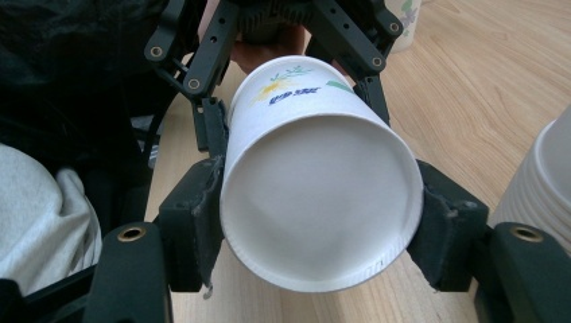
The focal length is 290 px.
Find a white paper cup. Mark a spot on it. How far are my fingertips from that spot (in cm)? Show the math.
Where the fingertips would meet: at (308, 178), depth ≈ 11.2 cm
White paper cup: at (322, 197), depth ≈ 7.7 cm
Ahead = object depth - fingertip depth = 7.7 - 11.2 = -3.5 cm
Right of the fingertips ≈ 0.1 cm
Down from the fingertips ≈ 0.3 cm
Straight-line distance = √(ahead² + right² + down²) = √((-3.5)² + 0.1² + 0.3²) = 3.5 cm
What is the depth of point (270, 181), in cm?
7.4
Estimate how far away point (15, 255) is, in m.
0.229
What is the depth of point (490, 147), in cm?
23.4
